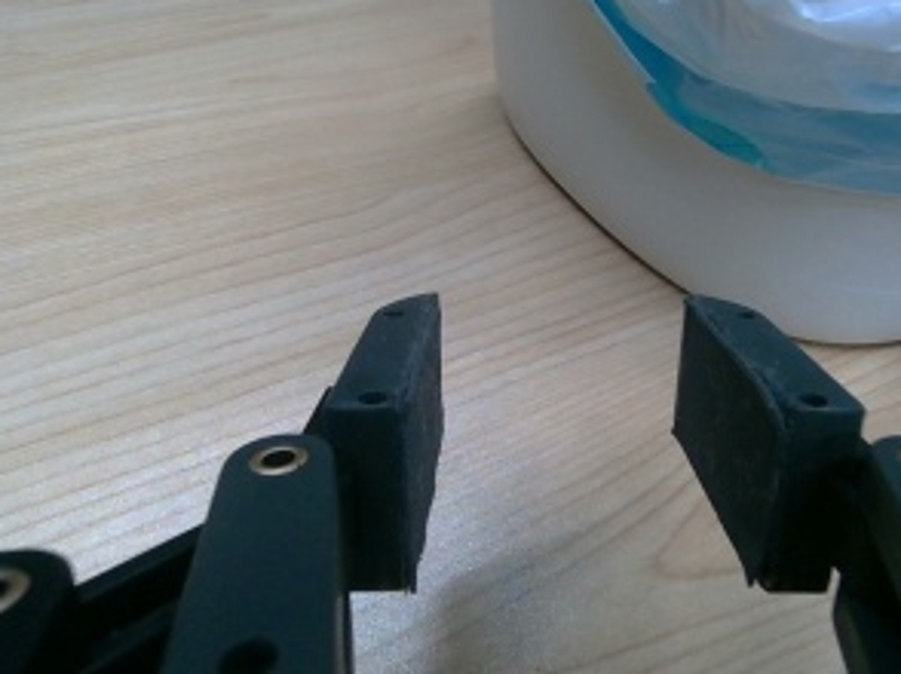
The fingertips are 4 cm off the table.
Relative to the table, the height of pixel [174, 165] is 0 cm.
